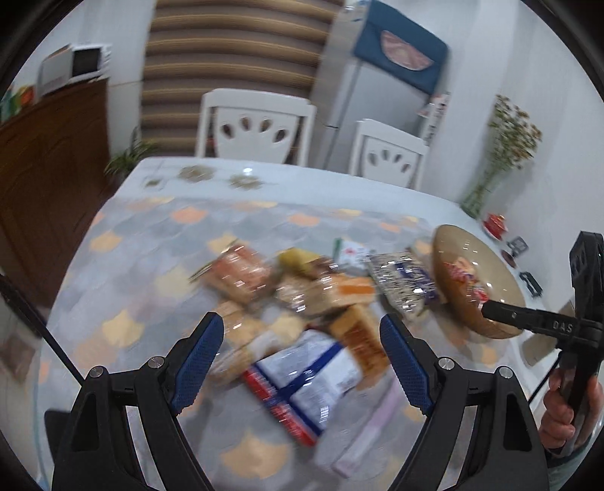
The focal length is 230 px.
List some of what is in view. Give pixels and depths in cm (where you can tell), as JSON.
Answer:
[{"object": "wooden cabinet", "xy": [49, 189]}, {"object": "purple-and-white packet", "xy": [403, 279], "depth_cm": 30.1}, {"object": "microwave", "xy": [76, 65]}, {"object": "red lidded cup", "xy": [495, 222], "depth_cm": 64.5}, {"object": "amber ribbed glass plate", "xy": [449, 245]}]

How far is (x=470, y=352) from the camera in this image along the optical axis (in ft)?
0.89

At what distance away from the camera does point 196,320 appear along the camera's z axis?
223 mm

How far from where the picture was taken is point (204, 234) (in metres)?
0.31

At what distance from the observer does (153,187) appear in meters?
0.39

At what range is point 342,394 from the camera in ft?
0.58

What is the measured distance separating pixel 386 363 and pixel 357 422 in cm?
6.9

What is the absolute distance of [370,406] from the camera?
19.7cm

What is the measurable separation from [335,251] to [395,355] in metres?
0.27

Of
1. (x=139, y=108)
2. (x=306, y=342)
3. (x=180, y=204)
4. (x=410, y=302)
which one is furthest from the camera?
(x=139, y=108)

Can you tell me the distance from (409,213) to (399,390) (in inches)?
19.09

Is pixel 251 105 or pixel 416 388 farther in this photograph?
pixel 251 105

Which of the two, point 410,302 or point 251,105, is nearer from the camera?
point 410,302

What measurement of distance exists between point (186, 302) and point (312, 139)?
1.29 metres

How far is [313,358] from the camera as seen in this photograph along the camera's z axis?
0.19 meters

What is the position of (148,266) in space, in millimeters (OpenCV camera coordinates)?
(-192, 16, 250)

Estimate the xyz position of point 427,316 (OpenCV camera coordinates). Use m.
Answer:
(0.195, 0.097, 0.309)

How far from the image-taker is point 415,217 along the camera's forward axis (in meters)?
0.57
